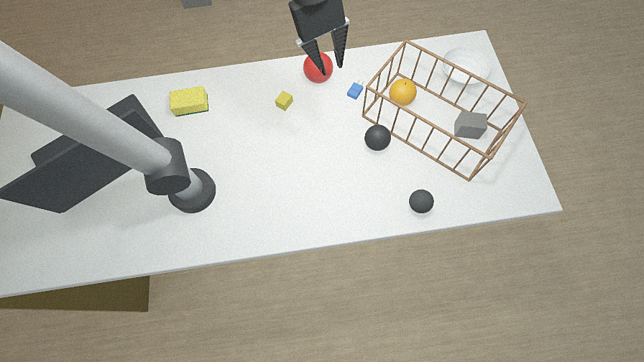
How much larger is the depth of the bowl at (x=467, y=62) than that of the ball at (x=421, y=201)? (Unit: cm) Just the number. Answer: 19.8
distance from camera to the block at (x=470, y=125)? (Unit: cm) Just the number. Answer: 83.4
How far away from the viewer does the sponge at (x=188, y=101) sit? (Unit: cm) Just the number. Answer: 90.8
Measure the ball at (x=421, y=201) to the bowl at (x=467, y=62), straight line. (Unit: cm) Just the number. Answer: 47.3
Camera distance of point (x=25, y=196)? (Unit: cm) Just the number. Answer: 71.0
